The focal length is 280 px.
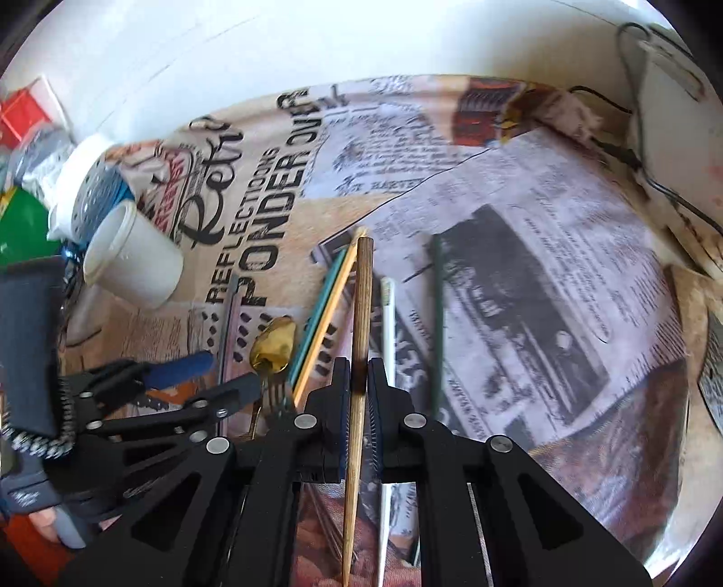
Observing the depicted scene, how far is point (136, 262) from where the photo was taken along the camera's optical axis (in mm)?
198

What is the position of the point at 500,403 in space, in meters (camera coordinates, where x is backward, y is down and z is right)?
(-0.147, 0.065, 0.091)

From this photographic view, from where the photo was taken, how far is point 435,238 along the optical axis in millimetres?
199

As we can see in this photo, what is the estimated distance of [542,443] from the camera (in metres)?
0.129

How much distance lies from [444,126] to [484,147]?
0.181ft

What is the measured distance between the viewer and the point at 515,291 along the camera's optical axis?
0.560 ft

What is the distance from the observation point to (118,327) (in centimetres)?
26.2

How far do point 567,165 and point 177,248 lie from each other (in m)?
0.428

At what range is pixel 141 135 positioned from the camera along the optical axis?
1.039ft

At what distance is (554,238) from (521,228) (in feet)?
0.100

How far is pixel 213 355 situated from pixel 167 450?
134 mm

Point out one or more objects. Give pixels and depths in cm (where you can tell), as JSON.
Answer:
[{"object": "white chopstick", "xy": [387, 307], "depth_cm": 18.5}, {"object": "brown wooden chopstick", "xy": [364, 312]}, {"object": "white cup", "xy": [136, 267], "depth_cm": 19.9}, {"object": "green container", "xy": [21, 226]}, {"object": "blue basket", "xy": [88, 199]}]

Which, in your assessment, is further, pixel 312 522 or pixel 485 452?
pixel 312 522

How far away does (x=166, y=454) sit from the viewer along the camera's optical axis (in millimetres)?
77

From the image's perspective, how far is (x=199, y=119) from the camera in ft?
0.931

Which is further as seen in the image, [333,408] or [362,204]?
[362,204]

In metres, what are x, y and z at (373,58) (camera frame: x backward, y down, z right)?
(-0.232, -0.275, 0.023)

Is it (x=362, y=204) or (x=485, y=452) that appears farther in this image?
(x=362, y=204)
